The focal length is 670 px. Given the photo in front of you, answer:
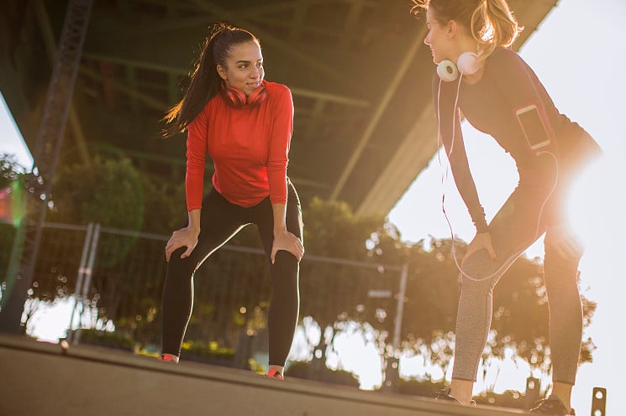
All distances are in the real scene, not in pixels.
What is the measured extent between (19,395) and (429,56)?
11497 millimetres

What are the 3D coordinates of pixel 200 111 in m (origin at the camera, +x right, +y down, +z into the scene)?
(-0.45, -0.39, 2.70)

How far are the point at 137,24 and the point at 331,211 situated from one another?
5.60 m

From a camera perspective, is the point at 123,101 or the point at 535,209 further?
the point at 123,101

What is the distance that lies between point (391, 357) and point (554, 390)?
7.82 meters

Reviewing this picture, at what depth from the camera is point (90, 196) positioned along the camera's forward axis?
13.7 metres

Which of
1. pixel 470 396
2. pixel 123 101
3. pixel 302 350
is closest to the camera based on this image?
pixel 470 396

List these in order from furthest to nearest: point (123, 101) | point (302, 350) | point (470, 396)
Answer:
point (123, 101) → point (302, 350) → point (470, 396)

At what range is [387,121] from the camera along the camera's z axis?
14.8 m

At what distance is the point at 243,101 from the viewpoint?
8.85 ft

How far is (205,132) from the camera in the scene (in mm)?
2725

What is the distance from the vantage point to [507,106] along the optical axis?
7.77ft

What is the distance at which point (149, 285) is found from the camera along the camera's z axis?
12458 mm

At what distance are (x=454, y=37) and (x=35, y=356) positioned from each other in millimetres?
1754

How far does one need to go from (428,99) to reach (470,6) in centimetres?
1056

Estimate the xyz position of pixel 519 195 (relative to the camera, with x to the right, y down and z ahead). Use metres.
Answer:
(0.73, -0.05, 2.37)

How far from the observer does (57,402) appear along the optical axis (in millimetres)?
1460

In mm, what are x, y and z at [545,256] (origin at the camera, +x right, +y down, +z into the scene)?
(840, 174, 2428)

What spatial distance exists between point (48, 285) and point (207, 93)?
1110cm

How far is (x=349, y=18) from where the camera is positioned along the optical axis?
511 inches

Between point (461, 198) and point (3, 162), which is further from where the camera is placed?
point (3, 162)

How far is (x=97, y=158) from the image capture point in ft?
46.5

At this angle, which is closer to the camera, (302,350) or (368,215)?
(302,350)
